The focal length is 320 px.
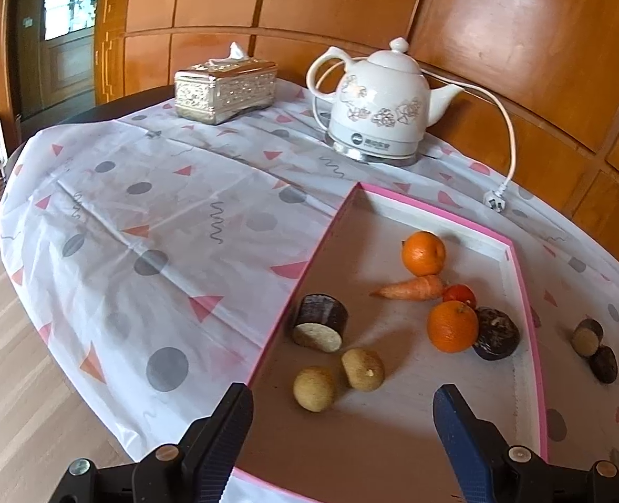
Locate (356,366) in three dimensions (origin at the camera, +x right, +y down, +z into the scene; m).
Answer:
(0.027, 0.066, 0.178)

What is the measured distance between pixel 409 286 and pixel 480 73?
0.435m

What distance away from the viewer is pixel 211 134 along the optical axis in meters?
0.477

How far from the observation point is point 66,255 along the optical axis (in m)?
0.247

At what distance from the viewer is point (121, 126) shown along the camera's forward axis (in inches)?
19.60

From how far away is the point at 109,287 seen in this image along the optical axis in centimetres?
22.5

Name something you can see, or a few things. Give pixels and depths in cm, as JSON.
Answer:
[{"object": "pink tray", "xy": [532, 358], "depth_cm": 19.3}]

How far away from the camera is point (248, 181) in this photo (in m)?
0.369

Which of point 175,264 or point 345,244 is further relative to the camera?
point 345,244

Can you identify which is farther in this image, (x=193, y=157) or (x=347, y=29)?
(x=347, y=29)

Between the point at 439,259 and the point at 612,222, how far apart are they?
17.27 inches

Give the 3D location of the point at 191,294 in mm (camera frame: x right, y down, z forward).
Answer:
(-89, 30, 231)

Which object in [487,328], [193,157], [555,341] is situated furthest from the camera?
[193,157]

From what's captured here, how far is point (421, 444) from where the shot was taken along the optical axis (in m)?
0.161

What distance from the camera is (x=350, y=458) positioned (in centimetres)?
15.2

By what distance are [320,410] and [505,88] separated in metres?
0.548

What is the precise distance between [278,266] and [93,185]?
0.278 metres

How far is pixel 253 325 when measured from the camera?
217mm
